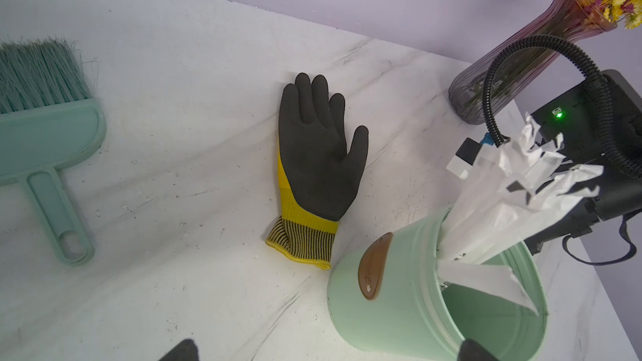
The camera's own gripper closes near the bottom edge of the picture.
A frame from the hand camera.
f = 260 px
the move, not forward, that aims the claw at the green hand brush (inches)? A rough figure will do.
10 to the left, 2 up
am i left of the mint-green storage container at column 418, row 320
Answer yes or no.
Yes
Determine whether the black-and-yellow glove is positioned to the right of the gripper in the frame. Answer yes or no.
No
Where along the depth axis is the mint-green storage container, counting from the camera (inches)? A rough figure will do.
7
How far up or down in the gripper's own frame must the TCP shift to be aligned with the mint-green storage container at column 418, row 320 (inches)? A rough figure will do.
2 down
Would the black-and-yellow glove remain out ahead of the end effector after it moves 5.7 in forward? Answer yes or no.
Yes
